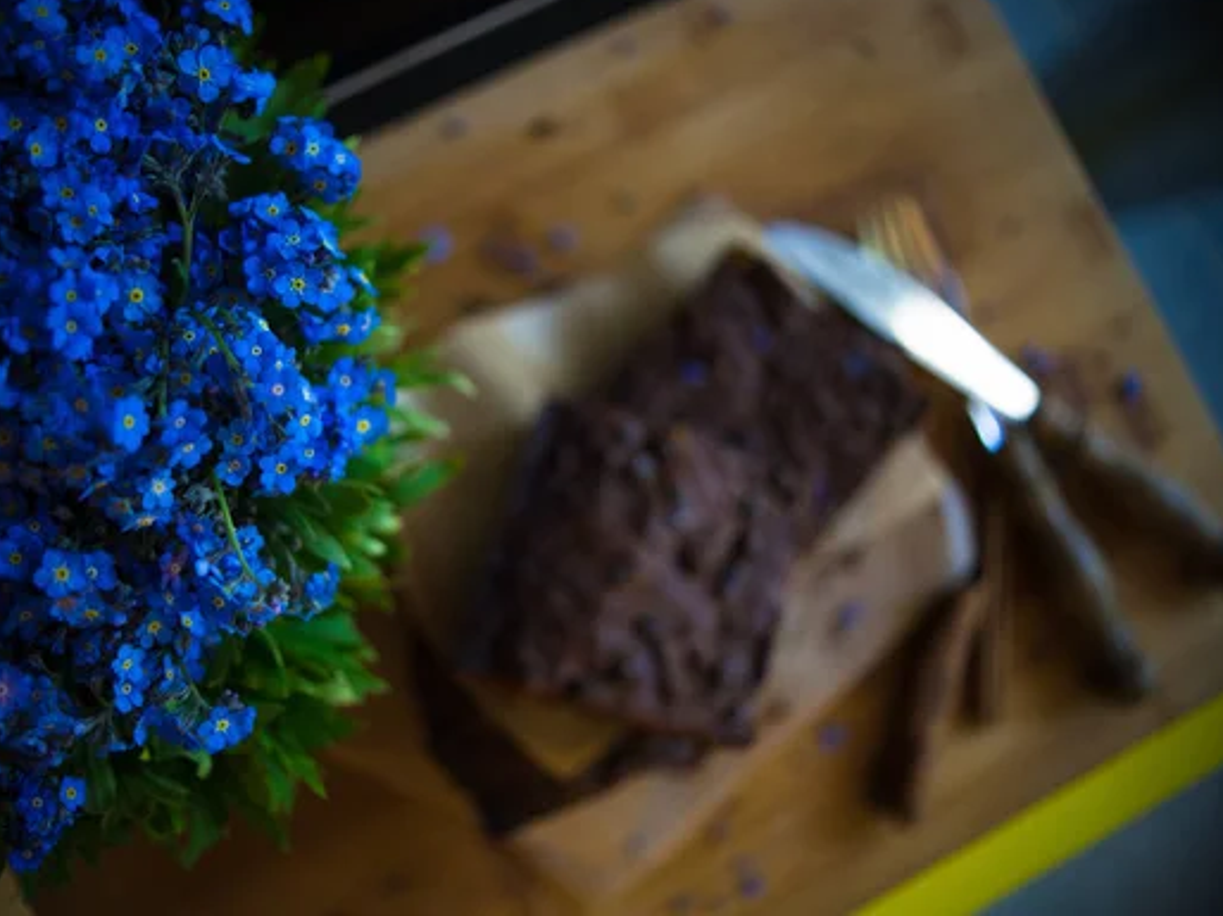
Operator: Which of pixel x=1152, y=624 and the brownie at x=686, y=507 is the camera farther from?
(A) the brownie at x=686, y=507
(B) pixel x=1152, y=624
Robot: B
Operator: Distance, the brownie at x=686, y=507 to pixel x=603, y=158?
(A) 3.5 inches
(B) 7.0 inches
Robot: B
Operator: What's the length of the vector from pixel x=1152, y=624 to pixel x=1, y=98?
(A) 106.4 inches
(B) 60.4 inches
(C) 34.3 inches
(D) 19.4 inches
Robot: D
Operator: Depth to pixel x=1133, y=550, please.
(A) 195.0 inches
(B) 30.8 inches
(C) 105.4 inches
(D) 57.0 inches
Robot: B
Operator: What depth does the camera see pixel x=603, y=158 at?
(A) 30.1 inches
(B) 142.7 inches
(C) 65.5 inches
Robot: A
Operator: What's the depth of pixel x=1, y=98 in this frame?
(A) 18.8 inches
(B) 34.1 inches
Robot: A
